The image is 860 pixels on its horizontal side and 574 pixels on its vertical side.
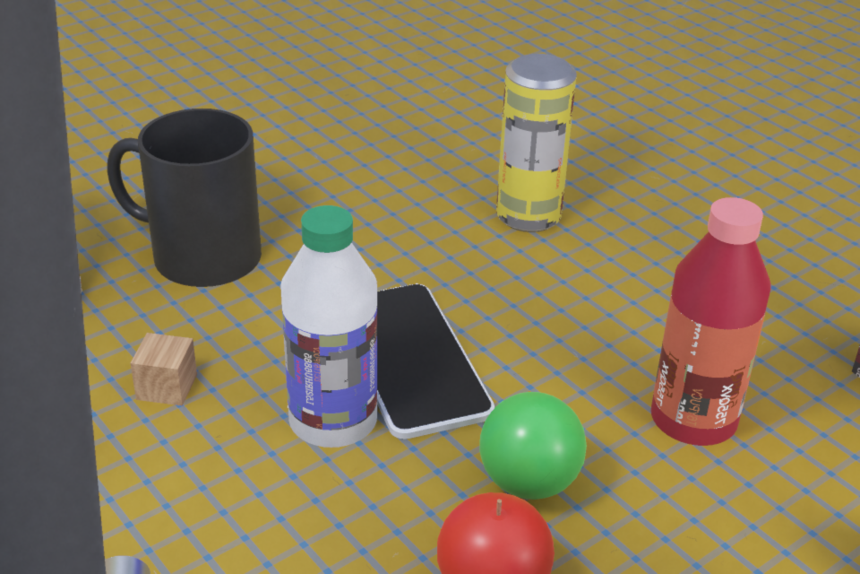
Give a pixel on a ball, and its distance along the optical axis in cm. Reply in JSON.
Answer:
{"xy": [532, 445], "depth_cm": 71.9}

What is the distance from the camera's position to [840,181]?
1.062m

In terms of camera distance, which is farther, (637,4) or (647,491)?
(637,4)

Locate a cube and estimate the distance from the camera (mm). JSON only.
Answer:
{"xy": [164, 369], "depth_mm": 801}

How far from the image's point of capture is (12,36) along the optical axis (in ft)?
0.929

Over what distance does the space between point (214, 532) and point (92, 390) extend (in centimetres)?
15.7

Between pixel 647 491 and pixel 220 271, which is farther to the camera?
pixel 220 271

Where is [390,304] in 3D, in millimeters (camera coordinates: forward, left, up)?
(897, 29, -13)

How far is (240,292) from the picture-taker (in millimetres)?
917

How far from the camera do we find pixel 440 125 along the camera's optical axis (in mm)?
1122

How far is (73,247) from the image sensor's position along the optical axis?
0.335 meters

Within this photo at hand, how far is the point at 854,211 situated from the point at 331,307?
512 millimetres

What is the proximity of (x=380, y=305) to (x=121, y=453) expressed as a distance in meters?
0.216

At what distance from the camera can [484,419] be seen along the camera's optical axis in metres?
0.809

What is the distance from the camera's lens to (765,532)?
0.742 metres

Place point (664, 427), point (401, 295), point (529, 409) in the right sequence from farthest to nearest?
point (401, 295) → point (664, 427) → point (529, 409)

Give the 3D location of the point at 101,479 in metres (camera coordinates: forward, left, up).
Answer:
(0.763, 0.202, -0.118)

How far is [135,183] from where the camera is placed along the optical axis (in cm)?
103.2

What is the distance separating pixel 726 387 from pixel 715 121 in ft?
1.423
